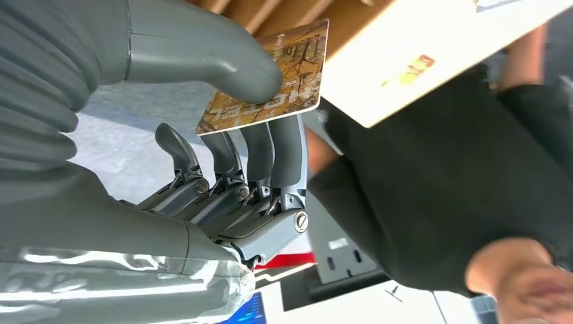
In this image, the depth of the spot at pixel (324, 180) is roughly 628 millimetres.
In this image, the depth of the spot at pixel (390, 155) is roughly 566 millimetres.
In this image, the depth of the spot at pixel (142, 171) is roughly 1243 millimetres.
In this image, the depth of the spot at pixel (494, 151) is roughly 488 millimetres.
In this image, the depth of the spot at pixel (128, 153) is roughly 1119 millimetres.
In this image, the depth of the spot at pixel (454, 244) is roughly 474 millimetres.
